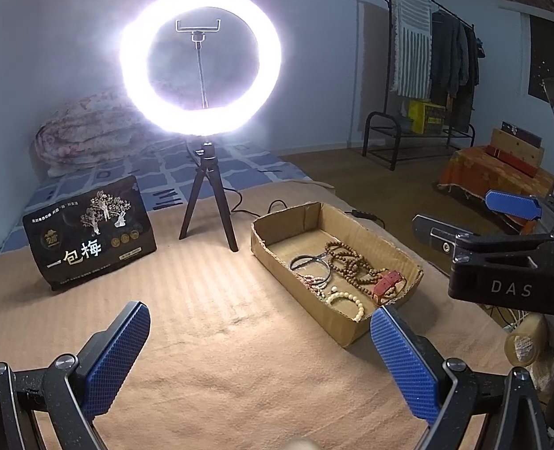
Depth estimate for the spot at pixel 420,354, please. ~76 millimeters
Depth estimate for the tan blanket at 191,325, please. ~356 millimeters
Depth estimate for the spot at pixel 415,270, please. ~387 millimeters
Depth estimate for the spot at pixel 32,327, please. ~293 millimeters
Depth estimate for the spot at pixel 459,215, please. ~1336 millimeters
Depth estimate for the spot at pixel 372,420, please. ~242 millimeters
